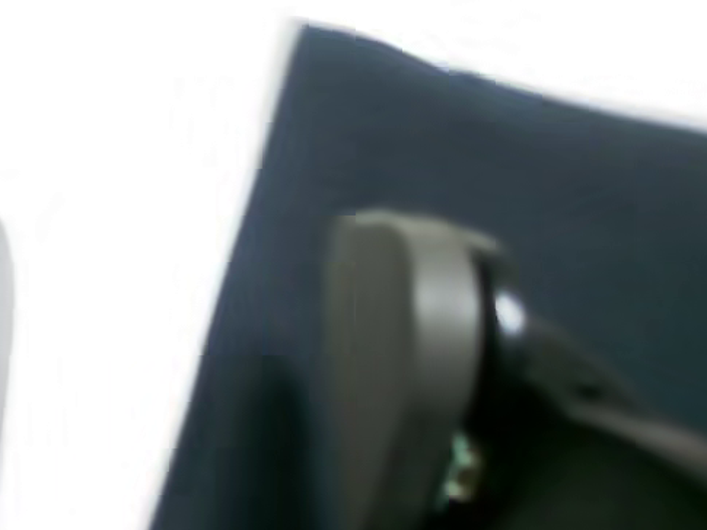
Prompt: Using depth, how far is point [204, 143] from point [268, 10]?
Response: about 3.6 cm

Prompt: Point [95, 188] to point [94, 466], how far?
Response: about 5.7 cm

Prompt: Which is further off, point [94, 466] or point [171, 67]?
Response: point [171, 67]

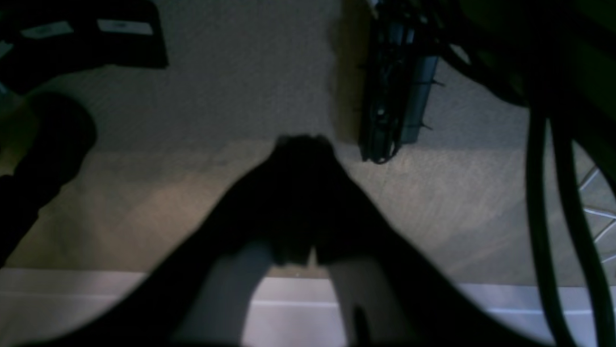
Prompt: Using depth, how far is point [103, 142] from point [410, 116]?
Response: about 72.5 cm

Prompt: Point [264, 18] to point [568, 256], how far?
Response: about 115.3 cm

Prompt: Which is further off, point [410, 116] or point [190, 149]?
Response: point [190, 149]

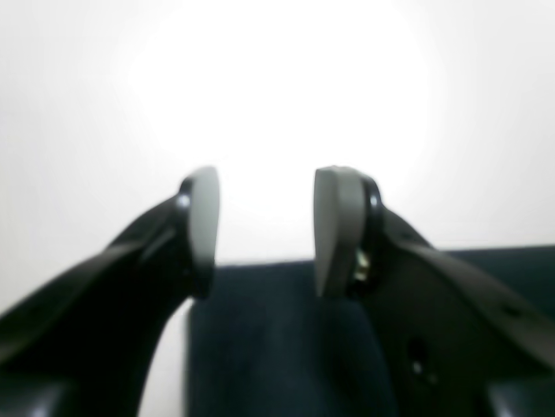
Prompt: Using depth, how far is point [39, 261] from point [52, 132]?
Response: about 9.3 cm

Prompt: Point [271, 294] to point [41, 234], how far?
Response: about 16.6 cm

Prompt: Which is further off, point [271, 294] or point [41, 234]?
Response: point [41, 234]

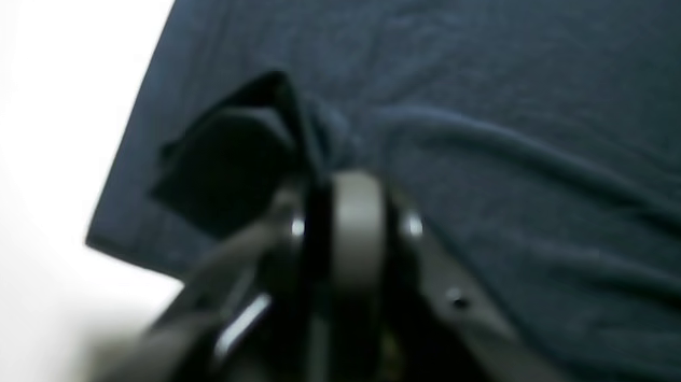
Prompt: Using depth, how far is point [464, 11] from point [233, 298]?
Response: about 24.1 cm

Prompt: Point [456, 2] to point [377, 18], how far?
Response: about 4.8 cm

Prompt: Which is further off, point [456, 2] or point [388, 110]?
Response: point [456, 2]

